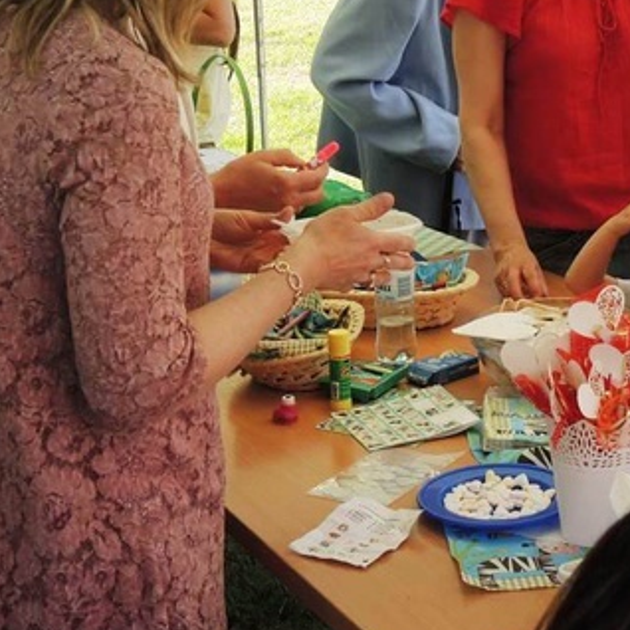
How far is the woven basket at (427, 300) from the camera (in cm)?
282.6
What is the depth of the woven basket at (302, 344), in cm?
252.3
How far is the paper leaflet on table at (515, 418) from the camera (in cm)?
231.6
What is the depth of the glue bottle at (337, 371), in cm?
248.6
